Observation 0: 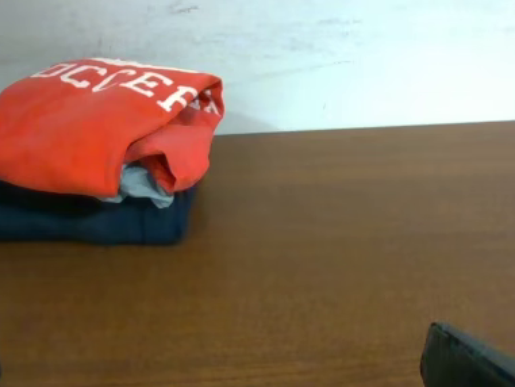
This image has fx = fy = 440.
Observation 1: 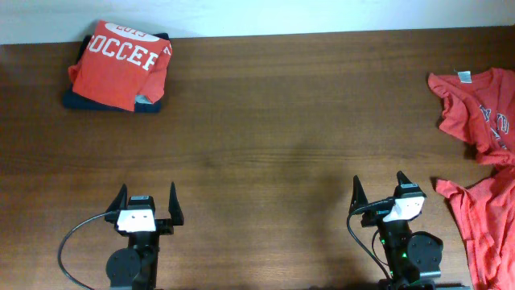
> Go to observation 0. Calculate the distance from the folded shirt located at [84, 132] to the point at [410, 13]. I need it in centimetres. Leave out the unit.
43.6
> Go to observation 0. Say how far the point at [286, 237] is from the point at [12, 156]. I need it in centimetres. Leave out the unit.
25.0
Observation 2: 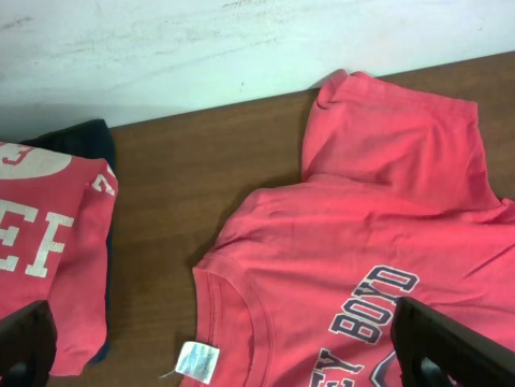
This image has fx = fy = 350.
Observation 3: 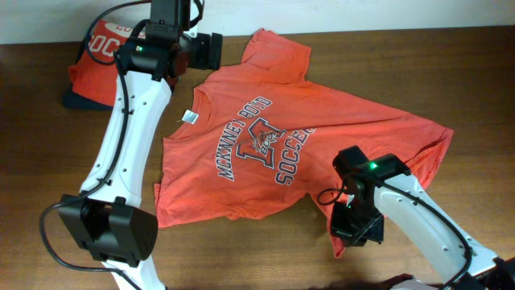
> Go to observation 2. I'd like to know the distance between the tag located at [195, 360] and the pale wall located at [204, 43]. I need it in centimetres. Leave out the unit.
30.8
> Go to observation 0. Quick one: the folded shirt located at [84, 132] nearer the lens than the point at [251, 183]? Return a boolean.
True
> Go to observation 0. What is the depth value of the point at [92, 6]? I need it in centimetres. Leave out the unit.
52.8
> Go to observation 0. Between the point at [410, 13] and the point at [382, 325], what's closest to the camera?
point at [382, 325]
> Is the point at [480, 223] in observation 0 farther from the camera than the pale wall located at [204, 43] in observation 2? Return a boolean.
True
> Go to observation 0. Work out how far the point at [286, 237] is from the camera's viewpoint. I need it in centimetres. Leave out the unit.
41.8
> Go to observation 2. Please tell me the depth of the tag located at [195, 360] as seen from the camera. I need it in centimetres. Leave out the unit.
33.5
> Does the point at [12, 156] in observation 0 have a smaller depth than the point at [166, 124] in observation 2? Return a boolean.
True
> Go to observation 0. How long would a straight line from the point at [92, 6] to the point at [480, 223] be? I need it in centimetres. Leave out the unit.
50.0
